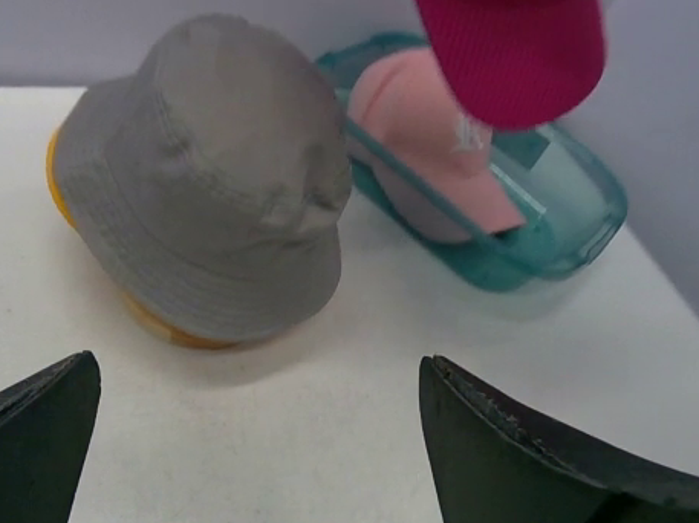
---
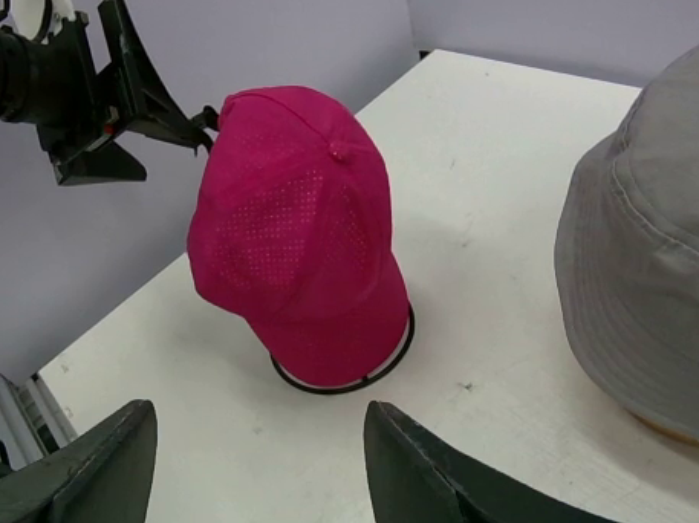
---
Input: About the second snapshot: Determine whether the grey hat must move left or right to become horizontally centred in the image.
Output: left
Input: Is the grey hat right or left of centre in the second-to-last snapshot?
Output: left
